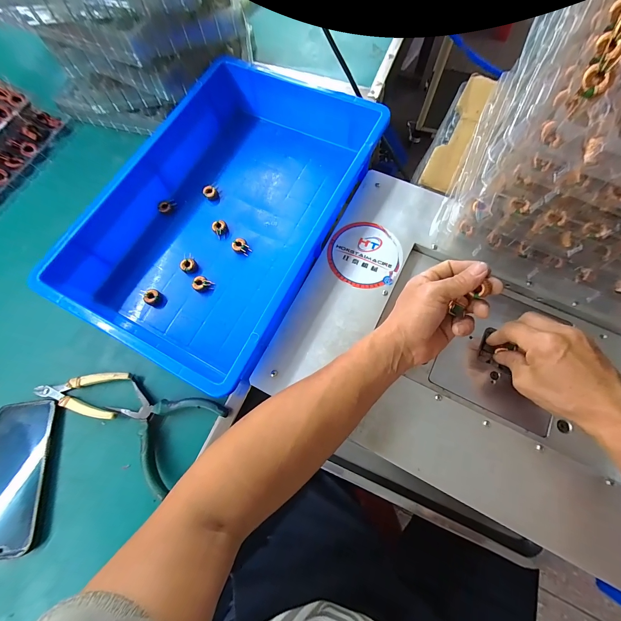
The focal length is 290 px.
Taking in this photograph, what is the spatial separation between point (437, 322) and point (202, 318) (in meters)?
0.299

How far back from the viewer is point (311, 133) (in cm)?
47.9

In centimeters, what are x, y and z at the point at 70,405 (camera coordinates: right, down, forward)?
(-29.9, 11.8, 35.6)

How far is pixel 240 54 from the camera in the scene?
1.672 ft

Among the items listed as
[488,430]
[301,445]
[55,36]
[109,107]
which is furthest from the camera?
[109,107]

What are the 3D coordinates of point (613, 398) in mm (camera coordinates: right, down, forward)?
(259, 75, 245)

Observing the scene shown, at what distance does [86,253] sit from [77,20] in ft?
1.007

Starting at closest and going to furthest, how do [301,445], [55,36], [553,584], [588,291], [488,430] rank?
[301,445], [488,430], [588,291], [55,36], [553,584]

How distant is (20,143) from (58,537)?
62.6 centimetres

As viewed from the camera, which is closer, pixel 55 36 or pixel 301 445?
pixel 301 445

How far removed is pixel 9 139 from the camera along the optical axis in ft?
1.631

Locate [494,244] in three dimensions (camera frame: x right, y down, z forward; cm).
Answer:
(23.3, -8.4, 36.3)

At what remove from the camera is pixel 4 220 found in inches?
19.31

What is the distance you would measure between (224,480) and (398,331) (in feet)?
0.684

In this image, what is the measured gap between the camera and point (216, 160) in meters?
0.482

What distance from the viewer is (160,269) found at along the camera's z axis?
1.376 feet

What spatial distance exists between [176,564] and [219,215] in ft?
1.368

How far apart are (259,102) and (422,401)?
51.3 centimetres

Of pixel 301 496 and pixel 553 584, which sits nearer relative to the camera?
pixel 301 496

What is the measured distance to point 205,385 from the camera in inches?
11.59

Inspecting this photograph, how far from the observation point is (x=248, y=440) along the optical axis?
0.837ft

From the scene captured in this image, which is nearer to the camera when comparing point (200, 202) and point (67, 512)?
point (67, 512)

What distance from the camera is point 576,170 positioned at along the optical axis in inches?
10.09
